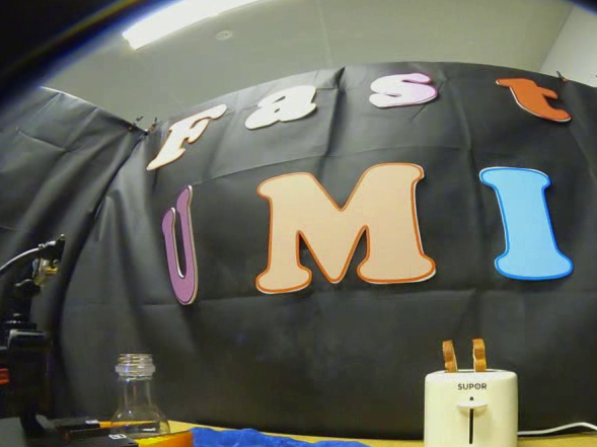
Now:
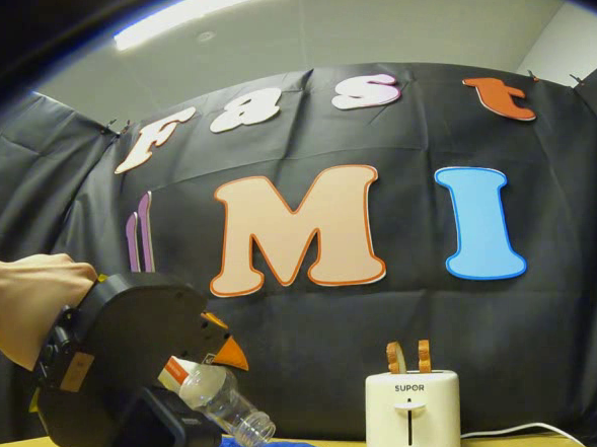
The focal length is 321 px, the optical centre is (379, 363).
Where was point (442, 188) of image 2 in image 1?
[487, 187]
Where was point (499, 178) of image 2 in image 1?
[542, 179]
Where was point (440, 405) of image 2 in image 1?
[500, 404]
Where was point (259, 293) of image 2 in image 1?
[307, 290]
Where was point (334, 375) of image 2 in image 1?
[385, 373]
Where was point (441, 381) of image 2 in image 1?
[502, 380]
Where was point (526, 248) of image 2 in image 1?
[571, 249]
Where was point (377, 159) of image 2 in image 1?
[422, 158]
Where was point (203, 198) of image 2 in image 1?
[243, 194]
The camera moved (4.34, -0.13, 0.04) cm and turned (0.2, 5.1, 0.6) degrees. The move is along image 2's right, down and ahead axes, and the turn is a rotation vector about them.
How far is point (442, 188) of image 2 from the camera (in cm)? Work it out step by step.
Match in image 1: (487, 187)
Lens distortion: too large to triangulate
Depth by eye ~ 60.0 cm
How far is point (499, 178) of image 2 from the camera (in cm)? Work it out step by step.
Match in image 1: (542, 179)
Lens distortion: too large to triangulate
Depth by eye ~ 58.1 cm
